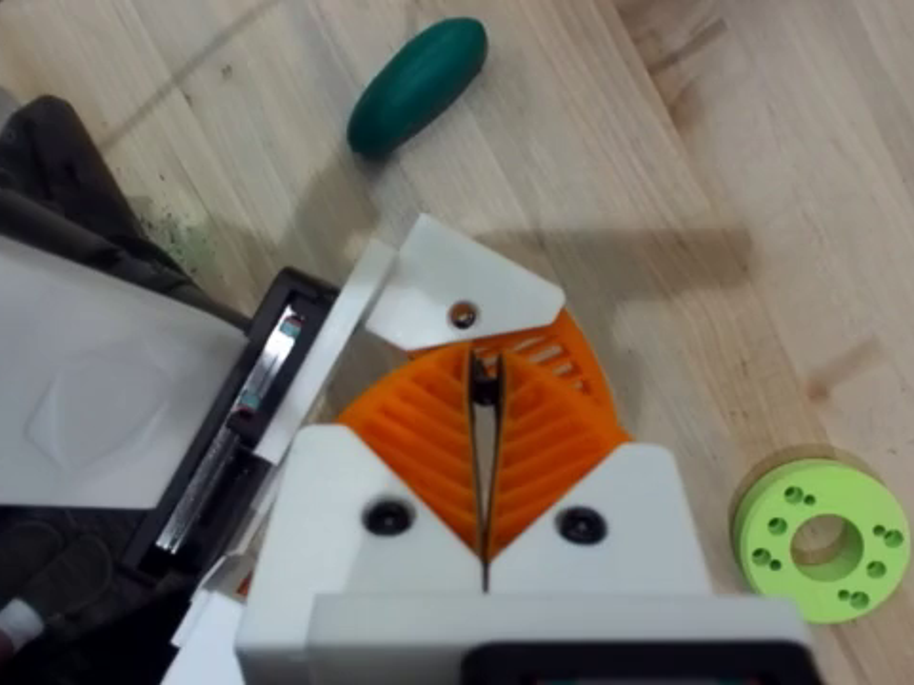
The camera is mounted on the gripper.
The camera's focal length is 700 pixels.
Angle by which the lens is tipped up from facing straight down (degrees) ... 8
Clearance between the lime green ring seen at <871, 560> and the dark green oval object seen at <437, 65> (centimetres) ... 24.6
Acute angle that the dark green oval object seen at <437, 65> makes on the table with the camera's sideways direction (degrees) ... 43
